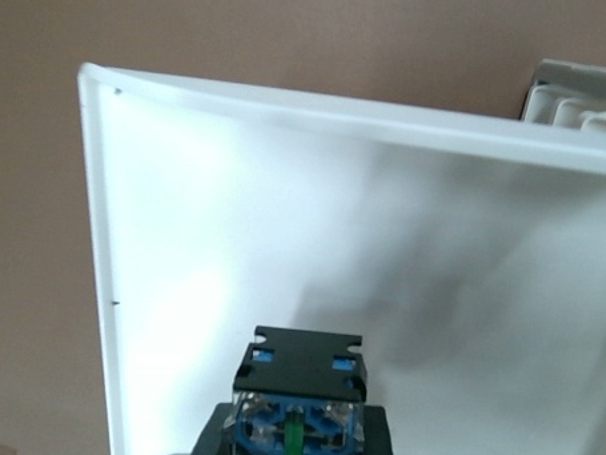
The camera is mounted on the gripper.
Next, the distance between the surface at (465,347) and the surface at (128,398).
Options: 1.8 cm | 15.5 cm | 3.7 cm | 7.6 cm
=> 15.5 cm
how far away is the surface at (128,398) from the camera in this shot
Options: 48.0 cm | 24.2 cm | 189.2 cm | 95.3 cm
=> 24.2 cm
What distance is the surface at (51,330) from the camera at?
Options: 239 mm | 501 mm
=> 501 mm
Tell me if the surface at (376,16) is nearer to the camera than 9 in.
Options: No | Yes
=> No
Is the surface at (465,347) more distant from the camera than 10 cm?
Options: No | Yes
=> Yes
